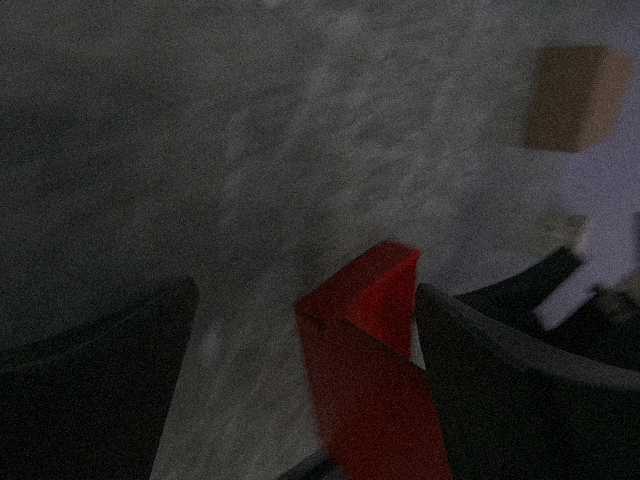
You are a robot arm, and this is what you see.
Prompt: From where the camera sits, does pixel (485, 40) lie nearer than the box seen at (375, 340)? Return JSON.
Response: {"value": false}

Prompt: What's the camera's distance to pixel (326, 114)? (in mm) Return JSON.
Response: {"value_mm": 180}

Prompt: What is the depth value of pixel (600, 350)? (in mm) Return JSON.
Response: {"value_mm": 229}

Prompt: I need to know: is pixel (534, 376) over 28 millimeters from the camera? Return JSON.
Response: {"value": true}

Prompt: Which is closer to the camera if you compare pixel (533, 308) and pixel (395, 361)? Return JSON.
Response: {"value": "pixel (395, 361)"}

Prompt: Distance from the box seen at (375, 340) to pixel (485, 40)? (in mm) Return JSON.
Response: {"value_mm": 232}

